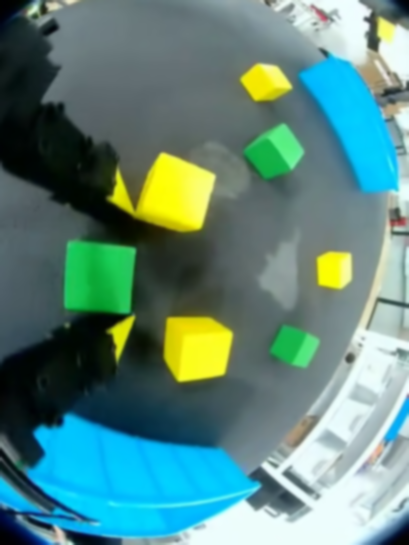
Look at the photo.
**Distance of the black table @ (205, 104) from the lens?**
11 centimeters.

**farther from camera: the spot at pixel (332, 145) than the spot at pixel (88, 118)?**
Yes.

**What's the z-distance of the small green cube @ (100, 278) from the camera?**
7 centimeters.

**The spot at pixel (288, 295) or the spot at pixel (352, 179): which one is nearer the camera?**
The spot at pixel (288, 295).

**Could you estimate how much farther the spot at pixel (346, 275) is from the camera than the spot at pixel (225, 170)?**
4 centimeters.

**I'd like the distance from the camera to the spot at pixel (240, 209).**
14 centimeters.

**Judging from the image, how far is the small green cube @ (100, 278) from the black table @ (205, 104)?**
14 centimeters.

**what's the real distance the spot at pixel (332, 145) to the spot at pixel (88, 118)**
28 centimeters.

